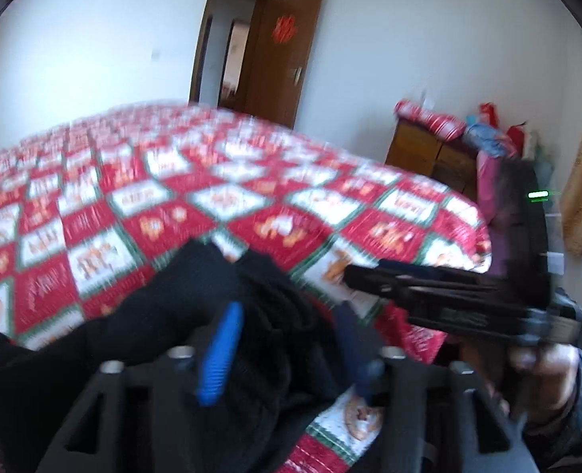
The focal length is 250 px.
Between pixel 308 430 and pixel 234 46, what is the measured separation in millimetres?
5015

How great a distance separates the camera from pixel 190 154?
48.8 centimetres

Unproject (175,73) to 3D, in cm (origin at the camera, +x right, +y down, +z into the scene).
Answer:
(-114.1, -165.1, 184.3)

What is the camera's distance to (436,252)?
10.60 inches

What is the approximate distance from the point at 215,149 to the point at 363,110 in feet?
6.332

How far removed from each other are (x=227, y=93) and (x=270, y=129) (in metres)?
3.975

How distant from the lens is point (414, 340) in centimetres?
19.9

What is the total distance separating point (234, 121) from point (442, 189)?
0.753 m

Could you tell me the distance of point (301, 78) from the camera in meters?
2.177

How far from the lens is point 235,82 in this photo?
3.725 metres

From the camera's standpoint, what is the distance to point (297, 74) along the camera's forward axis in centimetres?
217.9

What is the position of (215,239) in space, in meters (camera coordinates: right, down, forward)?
(-0.084, 0.003, 0.262)

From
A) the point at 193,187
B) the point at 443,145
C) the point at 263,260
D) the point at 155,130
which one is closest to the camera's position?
the point at 263,260

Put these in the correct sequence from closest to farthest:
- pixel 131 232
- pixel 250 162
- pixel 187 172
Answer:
pixel 131 232, pixel 187 172, pixel 250 162

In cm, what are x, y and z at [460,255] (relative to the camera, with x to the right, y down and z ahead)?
(22.1, 2.3, 26.2)

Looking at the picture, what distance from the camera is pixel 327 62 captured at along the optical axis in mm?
2002

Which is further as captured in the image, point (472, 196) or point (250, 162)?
point (472, 196)

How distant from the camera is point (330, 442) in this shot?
13.8 cm

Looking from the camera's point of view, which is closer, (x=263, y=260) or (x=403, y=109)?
(x=263, y=260)

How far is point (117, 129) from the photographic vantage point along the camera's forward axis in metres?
0.633

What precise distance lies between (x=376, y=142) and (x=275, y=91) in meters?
1.300

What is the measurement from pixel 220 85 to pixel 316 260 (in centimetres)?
465.4

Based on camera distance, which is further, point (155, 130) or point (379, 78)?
point (379, 78)
